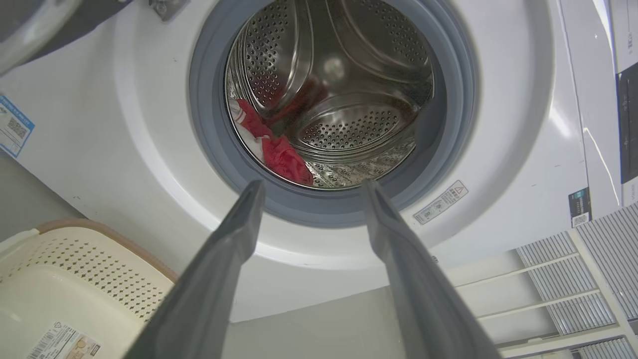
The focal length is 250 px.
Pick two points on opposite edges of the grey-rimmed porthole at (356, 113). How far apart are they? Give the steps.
Physical size ≈ 34.1 cm
Opposite edges: (191, 113), (472, 113)
Size in pixels = 472 - 191 = 281 px
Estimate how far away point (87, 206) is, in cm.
41.4
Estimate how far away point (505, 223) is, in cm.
33.8
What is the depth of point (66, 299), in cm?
38.2
